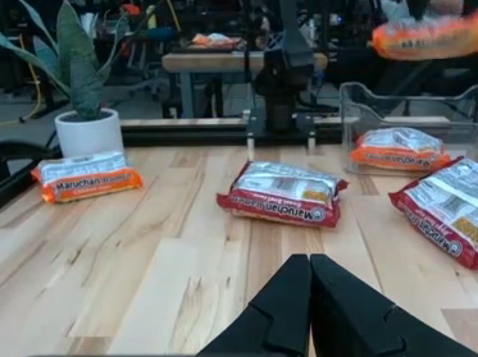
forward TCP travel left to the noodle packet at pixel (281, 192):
37.8cm
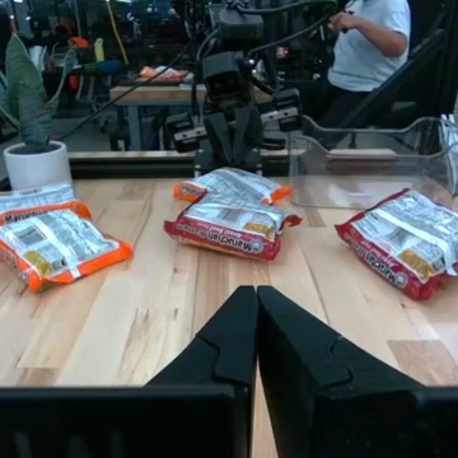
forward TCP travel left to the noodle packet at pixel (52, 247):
33.1cm
